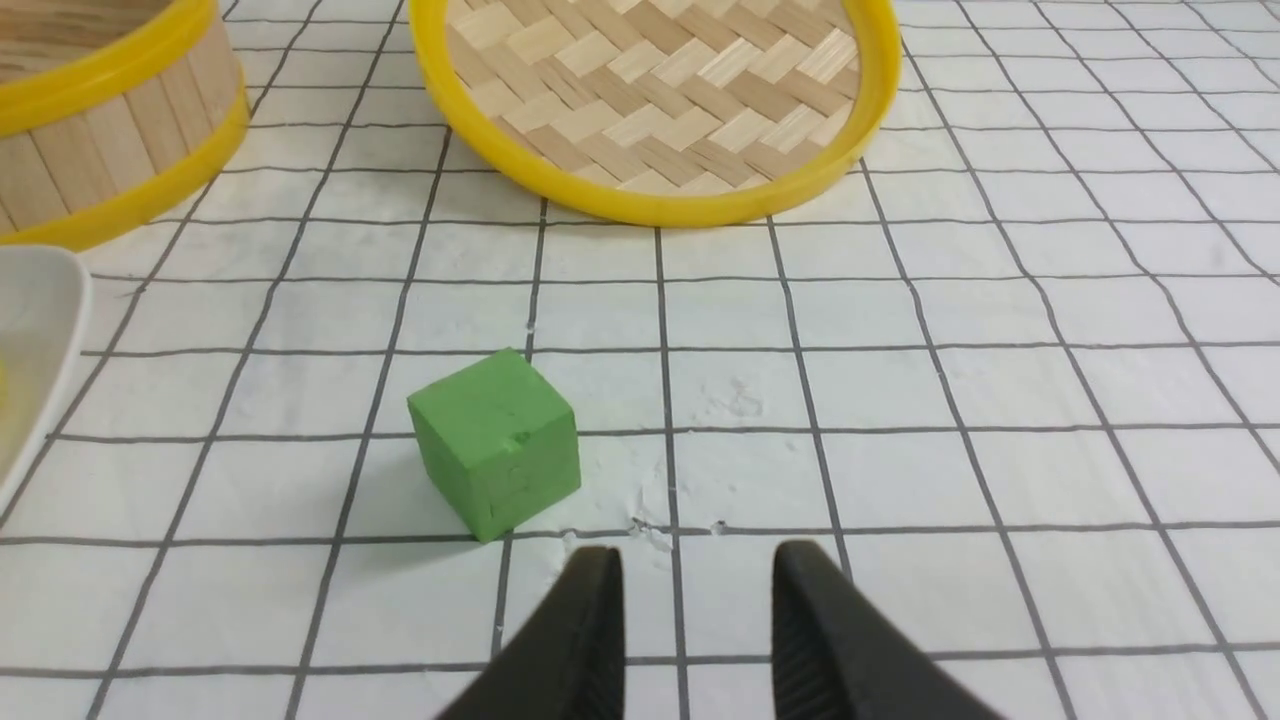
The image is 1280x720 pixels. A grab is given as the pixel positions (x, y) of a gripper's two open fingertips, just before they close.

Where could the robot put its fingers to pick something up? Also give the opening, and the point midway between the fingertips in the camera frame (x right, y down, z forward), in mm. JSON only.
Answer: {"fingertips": [[390, 444], [614, 500]], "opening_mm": 72, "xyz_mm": [-47, 28, 268]}

